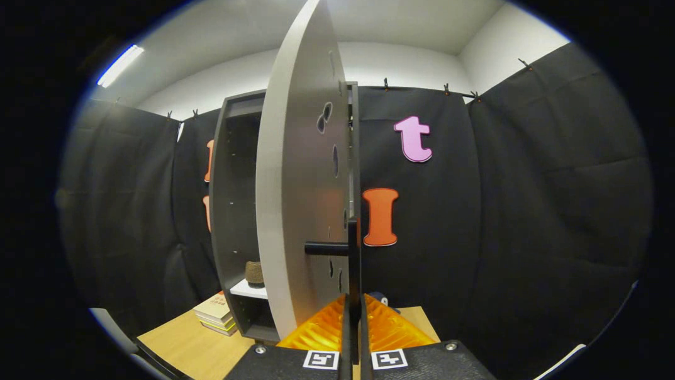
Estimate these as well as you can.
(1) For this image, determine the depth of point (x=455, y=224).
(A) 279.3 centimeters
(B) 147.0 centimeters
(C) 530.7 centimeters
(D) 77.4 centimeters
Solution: D
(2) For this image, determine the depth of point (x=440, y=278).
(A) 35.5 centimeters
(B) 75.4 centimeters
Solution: B
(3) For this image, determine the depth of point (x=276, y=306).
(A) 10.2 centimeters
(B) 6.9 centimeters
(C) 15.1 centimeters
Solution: A
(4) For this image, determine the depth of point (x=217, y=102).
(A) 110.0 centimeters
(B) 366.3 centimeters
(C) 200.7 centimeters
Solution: A
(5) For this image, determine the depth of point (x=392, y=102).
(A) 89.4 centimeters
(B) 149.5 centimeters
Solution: A
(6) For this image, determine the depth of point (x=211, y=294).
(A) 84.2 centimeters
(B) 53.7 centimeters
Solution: A
